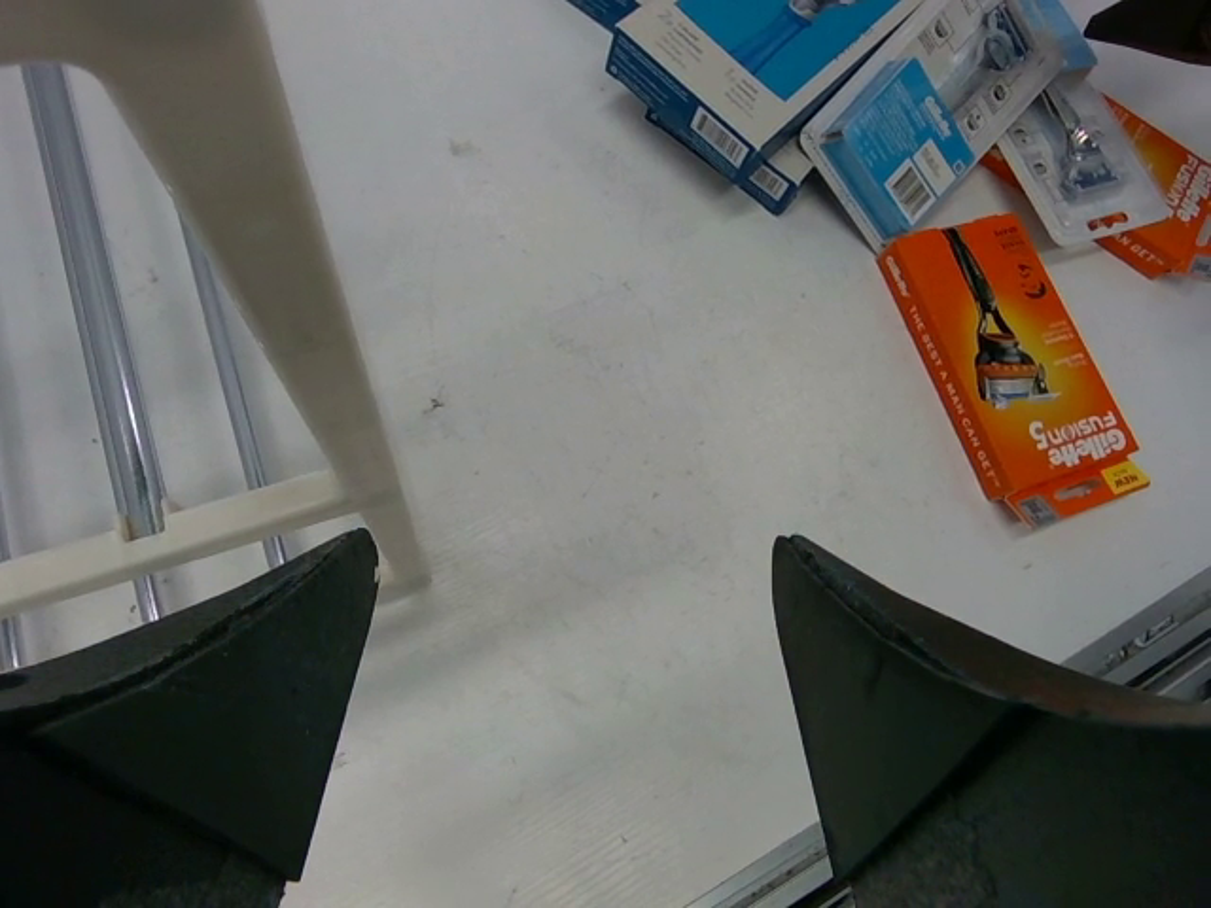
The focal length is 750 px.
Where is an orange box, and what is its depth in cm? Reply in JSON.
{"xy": [1049, 443], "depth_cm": 44.6}
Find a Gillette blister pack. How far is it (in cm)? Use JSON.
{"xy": [939, 93], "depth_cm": 47.6}
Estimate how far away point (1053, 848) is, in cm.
6.0
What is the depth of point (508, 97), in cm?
48.1
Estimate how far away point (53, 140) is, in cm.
41.8
